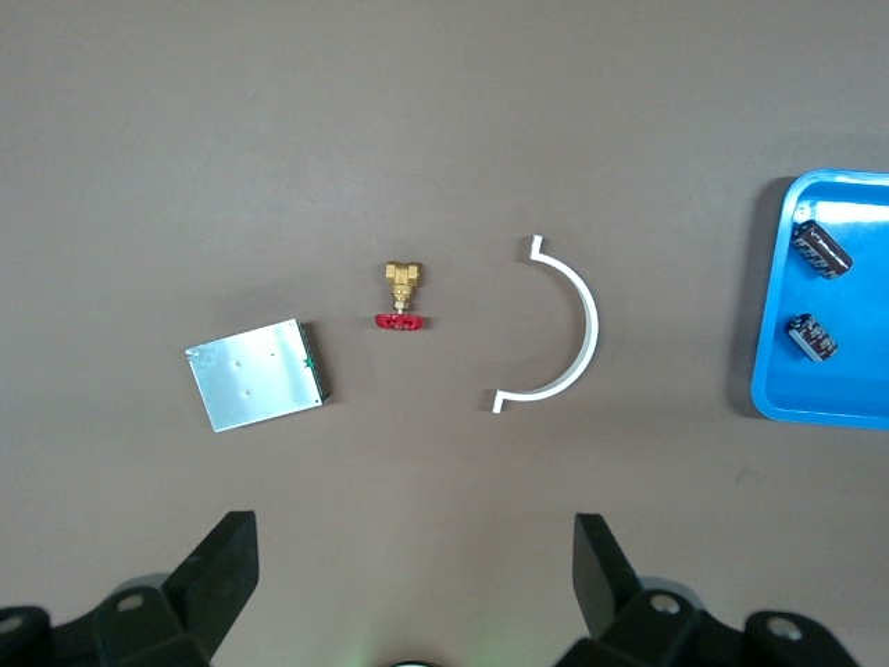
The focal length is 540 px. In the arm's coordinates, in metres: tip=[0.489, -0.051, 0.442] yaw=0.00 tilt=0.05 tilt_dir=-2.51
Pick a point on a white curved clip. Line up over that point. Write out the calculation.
White curved clip: pixel (591, 313)
Where the gripper would land: (456, 347)
Error right in the image ≈ 0.144 m
Error up in the image ≈ 0.039 m
Image right, in the arm's axes = (cos(yaw), sin(yaw)) = (cos(0.00), sin(0.00)) = (1.000, 0.000)
Image up, in the arm's axes = (-sin(yaw), cos(yaw)) = (0.000, 1.000)
Move = error right · image right + error up · image up = 0.144 · (1.000, 0.000) + 0.039 · (0.000, 1.000) = (0.144, 0.039) m
Goal = tip + move = (0.489, -0.051) + (0.144, 0.039) = (0.633, -0.012) m
Distance to move = √(0.144² + 0.039²) = 0.149 m
Already lined up (within 0.02 m)? 0.149 ≥ 0.02, so no
